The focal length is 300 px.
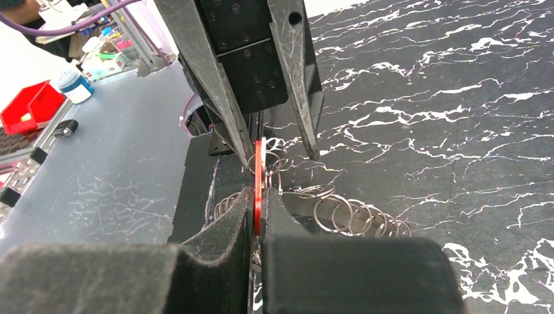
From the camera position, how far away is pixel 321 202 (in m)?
0.37

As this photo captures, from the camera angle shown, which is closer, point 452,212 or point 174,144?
point 452,212

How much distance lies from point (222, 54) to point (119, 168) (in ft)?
1.44

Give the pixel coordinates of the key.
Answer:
(258, 175)

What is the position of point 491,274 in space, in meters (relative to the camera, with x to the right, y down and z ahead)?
(0.190, 0.105, 0.266)

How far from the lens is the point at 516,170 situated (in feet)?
1.05

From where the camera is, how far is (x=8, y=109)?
37.71 inches

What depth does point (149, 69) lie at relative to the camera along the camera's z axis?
0.77 metres

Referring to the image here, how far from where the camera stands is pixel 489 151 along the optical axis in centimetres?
34.2

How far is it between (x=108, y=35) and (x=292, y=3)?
94.4cm

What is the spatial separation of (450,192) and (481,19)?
0.35 metres

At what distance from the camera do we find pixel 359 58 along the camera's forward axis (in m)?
0.53

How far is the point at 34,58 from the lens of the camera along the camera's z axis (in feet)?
4.66

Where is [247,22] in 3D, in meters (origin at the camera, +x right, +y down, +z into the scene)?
(-0.019, -0.085, 0.190)

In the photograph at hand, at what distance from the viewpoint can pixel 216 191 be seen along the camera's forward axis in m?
0.43

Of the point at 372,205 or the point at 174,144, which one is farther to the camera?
the point at 174,144

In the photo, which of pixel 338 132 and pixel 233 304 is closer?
pixel 233 304

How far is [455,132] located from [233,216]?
362 mm
